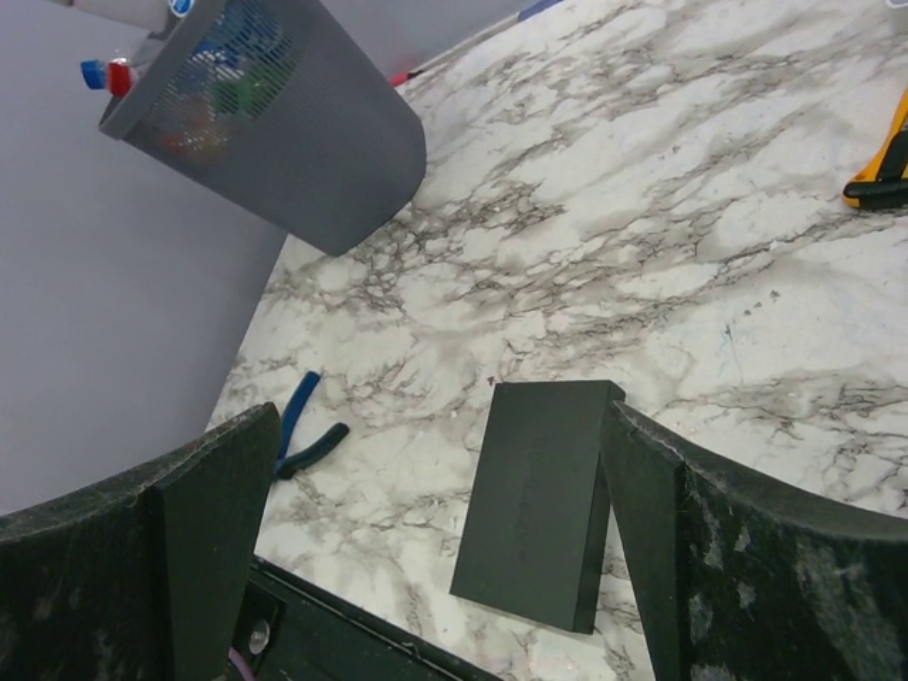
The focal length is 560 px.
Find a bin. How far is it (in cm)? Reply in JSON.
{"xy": [260, 100], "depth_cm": 56.0}
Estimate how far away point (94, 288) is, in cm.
75.0
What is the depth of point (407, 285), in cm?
62.2
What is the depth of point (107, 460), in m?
0.758
